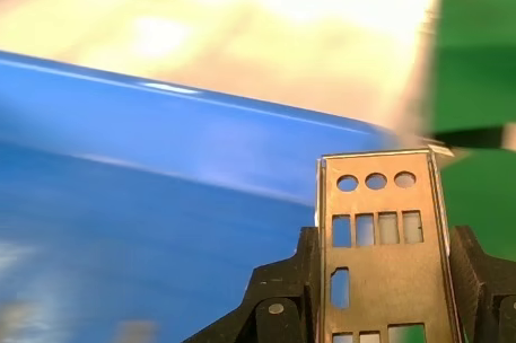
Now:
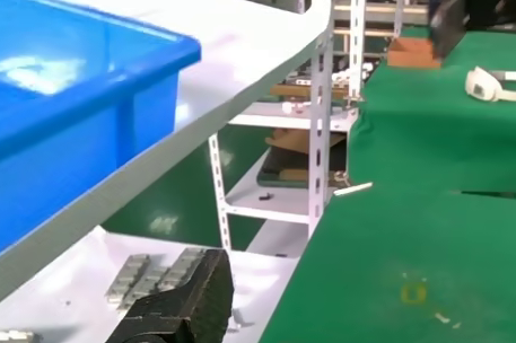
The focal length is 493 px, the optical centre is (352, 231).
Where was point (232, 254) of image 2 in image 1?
hidden
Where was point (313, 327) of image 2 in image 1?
hidden
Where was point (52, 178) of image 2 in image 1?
out of view
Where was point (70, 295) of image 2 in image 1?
hidden
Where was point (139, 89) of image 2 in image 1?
hidden
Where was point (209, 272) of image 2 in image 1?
on the gripper
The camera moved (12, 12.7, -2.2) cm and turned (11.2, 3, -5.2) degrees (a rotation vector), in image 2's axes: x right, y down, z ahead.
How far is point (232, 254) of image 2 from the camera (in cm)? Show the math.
Match in image 1: hidden, so can't triangulate
Depth by eye ≈ 89.9 cm
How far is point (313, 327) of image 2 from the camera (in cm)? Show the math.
Match in image 1: hidden, so can't triangulate
Depth by eye ≈ 57.4 cm
